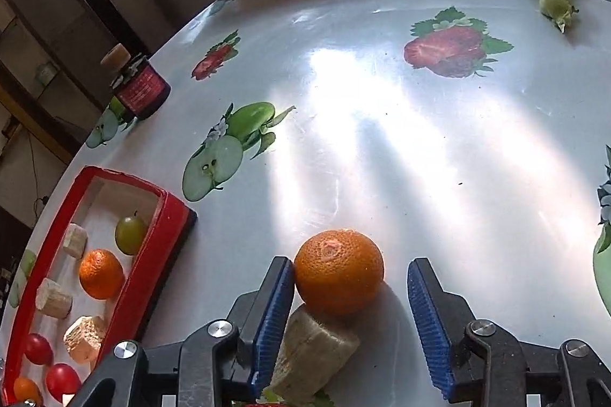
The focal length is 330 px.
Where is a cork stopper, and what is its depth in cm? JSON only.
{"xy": [118, 57], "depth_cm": 27.8}
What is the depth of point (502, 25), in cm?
20.1
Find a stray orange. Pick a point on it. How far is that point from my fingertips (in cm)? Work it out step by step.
Where the fingertips would meet: at (351, 272), depth: about 12.9 cm
Stray orange: at (339, 265), depth: about 11.3 cm
Forward = object depth - fingertip depth = 11.3 - 12.9 = -1.6 cm
Right of the fingertips: about -0.5 cm
Down from the fingertips: about -0.7 cm
Straight-line distance = sqrt(forward^2 + right^2 + down^2) = sqrt((-1.6)^2 + (-0.5)^2 + (-0.7)^2) = 1.8 cm
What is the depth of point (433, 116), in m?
0.176
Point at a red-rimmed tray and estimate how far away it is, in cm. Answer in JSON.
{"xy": [100, 197], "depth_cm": 27.3}
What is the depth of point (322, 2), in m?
0.325
